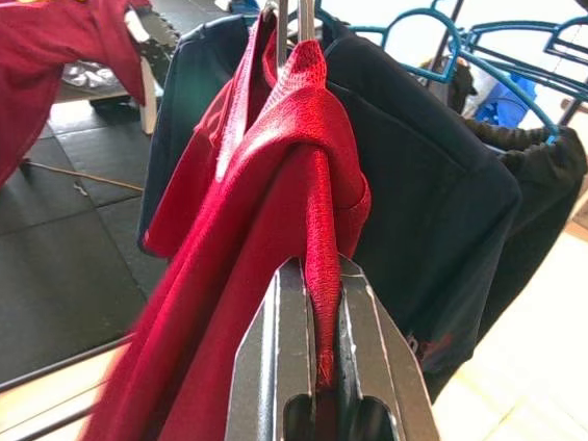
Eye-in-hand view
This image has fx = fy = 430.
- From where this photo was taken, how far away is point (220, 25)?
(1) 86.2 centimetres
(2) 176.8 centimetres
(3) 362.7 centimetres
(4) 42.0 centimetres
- (4)
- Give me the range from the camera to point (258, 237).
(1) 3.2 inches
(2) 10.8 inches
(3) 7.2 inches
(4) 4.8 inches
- (4)
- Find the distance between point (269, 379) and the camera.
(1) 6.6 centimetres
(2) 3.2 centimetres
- (1)
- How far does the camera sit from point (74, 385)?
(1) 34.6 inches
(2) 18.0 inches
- (1)
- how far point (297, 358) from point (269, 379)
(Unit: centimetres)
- 0.6 centimetres.
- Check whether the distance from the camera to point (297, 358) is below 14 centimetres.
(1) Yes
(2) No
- (1)
